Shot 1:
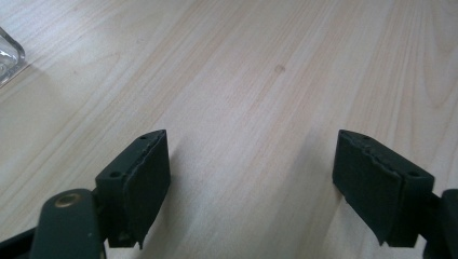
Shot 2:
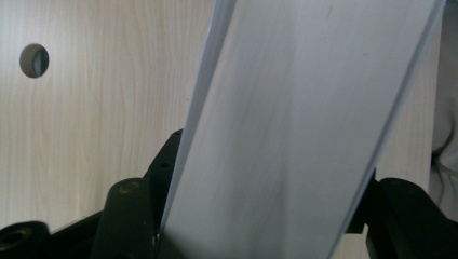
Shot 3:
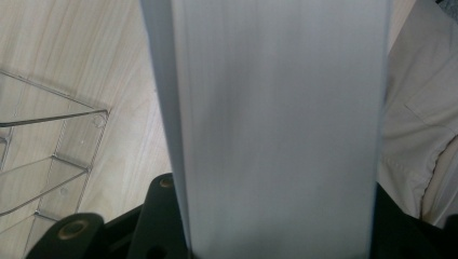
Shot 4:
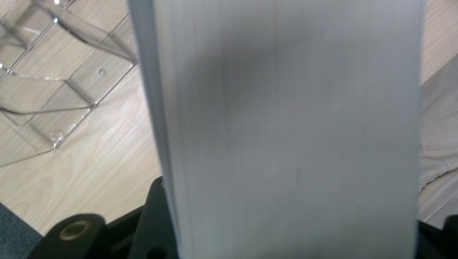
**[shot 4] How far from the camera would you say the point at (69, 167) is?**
Approx. 304 mm.

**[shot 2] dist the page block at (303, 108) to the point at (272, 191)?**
Approx. 25 mm.

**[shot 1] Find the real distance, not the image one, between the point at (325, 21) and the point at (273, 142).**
Approx. 95 mm.

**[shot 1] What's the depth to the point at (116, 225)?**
Approx. 63 mm.

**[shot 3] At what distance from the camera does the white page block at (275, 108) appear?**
Approx. 52 mm.

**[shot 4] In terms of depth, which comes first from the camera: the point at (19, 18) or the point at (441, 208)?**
The point at (19, 18).

